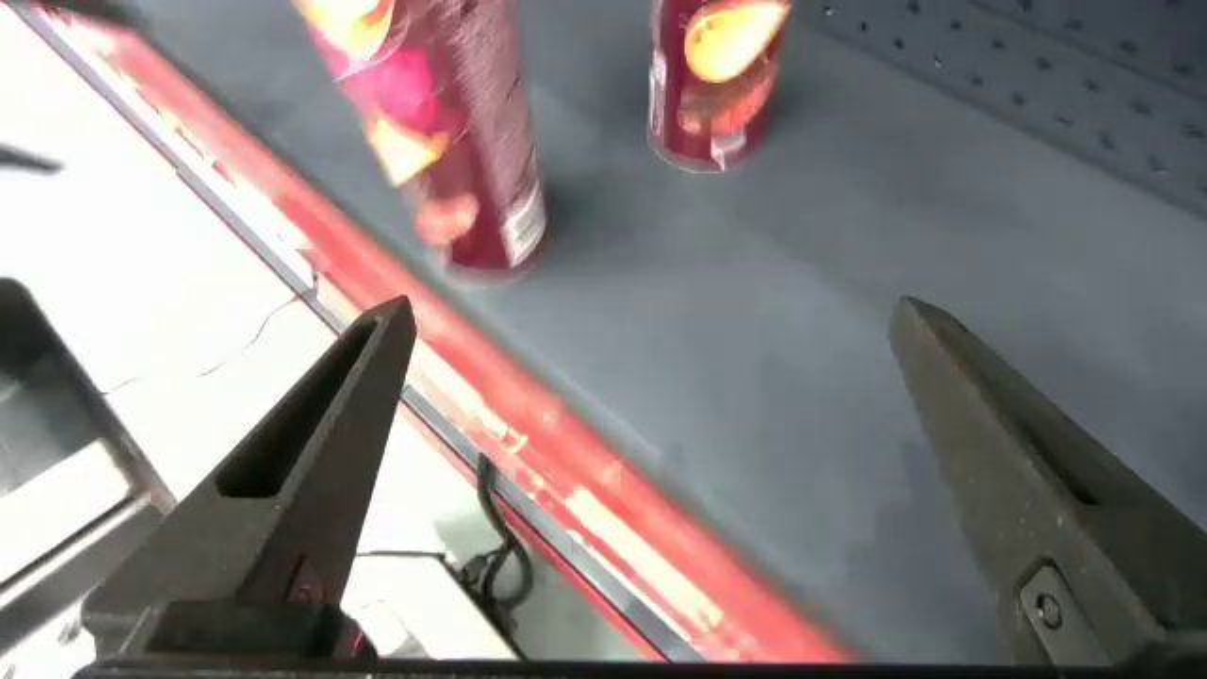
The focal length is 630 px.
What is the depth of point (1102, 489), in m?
0.08
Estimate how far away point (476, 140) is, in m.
0.23
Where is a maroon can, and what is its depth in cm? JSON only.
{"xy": [719, 36], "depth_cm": 27.5}
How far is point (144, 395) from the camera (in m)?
1.36
